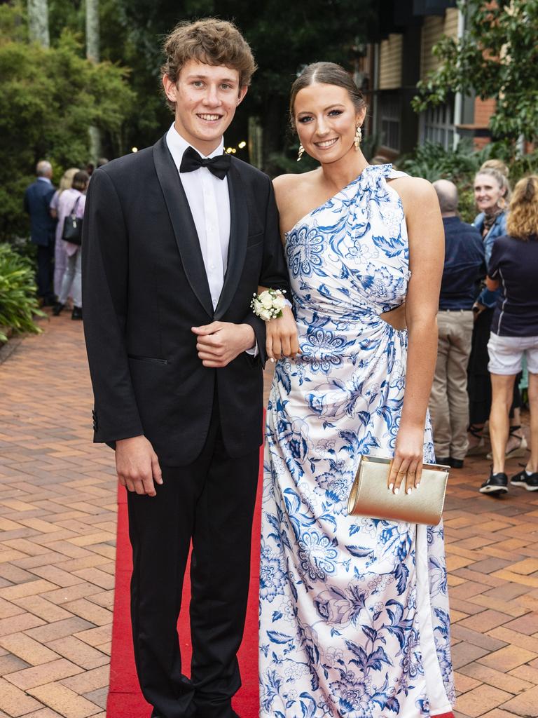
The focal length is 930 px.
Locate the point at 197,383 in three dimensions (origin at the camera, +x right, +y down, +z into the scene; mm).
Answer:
(-216, 76, 2814)

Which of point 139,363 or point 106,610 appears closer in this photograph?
point 139,363

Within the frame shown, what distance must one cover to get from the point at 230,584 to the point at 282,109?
1825 centimetres

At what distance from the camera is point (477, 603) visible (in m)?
4.34

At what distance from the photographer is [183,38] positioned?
2.74 m

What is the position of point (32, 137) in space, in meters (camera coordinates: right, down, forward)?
(-3.74, -3.49, 14.65)

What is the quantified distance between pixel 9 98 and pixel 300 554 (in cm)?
1265

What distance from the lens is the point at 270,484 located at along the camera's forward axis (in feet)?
10.5

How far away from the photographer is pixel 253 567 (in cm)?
455

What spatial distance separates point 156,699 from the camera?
2.94 m

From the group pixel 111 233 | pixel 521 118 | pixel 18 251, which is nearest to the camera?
pixel 111 233

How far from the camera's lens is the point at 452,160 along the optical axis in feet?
40.8

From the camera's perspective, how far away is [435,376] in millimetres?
6719

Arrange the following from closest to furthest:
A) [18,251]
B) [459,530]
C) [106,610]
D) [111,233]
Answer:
[111,233]
[106,610]
[459,530]
[18,251]

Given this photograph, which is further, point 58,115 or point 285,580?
point 58,115

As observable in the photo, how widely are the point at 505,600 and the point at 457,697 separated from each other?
102cm

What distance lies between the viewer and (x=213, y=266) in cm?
281

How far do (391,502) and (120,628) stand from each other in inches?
60.5

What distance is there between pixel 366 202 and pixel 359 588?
4.08 ft

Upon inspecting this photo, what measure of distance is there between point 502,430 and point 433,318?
348 cm

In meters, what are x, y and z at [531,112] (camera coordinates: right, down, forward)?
(2.51, -2.35, 8.86)

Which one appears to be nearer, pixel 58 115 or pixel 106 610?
pixel 106 610

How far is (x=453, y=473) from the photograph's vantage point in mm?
6715
